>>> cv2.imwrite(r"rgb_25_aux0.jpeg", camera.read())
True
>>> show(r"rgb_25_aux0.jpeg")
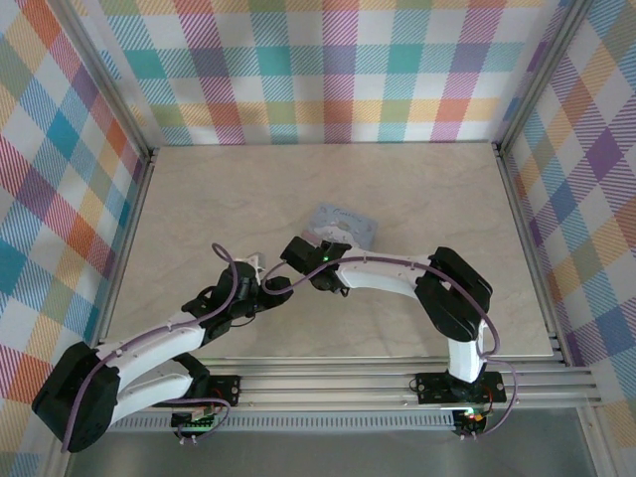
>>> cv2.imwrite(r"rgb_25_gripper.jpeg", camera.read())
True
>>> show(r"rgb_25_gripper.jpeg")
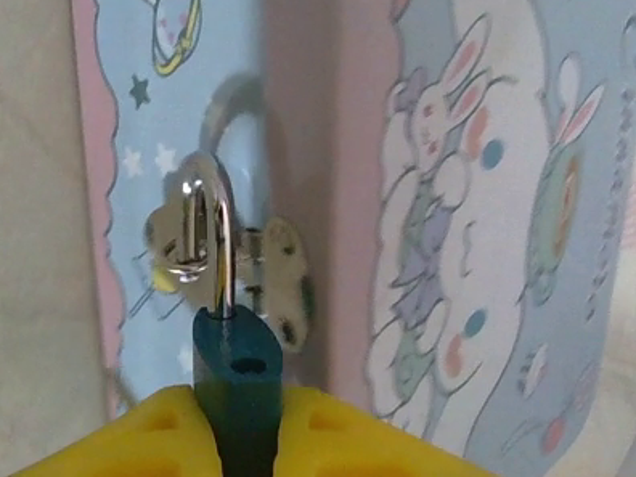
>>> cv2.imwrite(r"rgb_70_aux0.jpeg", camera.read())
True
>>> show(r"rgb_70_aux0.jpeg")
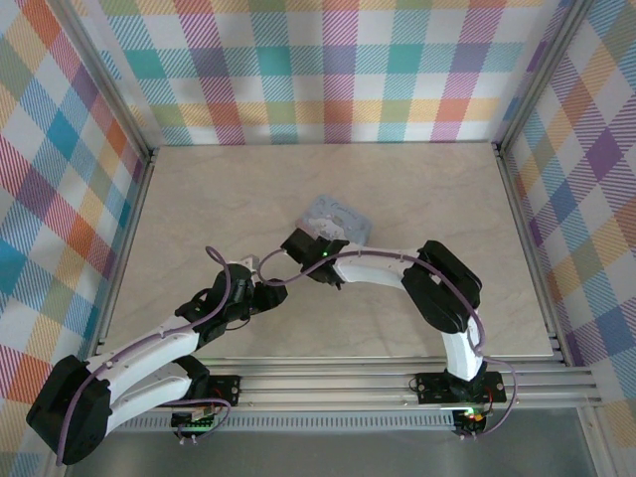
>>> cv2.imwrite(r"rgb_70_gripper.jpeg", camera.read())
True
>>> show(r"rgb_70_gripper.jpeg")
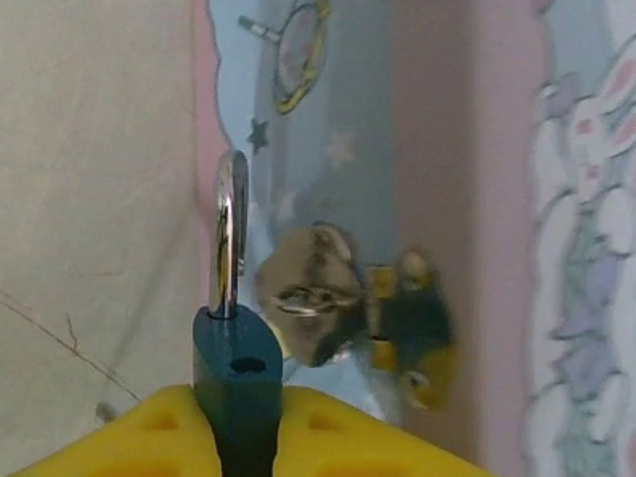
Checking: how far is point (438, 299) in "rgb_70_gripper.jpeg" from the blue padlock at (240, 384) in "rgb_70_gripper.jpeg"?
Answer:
approx. 2.7cm
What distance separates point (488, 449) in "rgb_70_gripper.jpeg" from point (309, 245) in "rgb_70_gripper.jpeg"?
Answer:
approx. 3.7cm
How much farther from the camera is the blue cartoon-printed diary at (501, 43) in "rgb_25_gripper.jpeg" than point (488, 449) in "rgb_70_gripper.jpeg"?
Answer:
2.8cm
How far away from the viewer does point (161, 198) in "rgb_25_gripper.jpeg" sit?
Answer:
approx. 11.9cm
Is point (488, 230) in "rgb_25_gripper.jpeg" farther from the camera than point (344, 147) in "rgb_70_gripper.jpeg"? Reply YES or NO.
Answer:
YES
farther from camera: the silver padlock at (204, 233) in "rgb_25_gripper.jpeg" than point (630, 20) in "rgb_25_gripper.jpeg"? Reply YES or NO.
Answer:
NO
